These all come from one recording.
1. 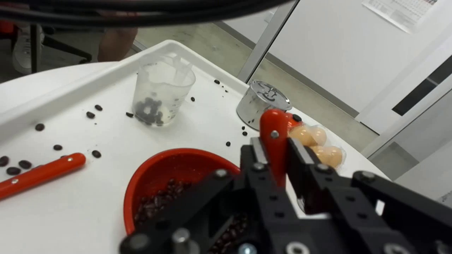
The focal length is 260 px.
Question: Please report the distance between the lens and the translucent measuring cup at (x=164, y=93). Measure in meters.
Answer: 0.349

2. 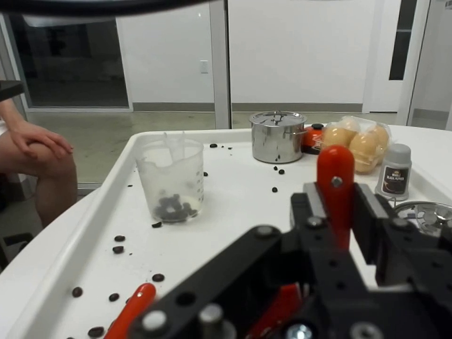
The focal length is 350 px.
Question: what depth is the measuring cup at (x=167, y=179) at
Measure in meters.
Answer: 0.382

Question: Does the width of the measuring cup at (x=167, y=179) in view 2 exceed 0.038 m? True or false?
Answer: True

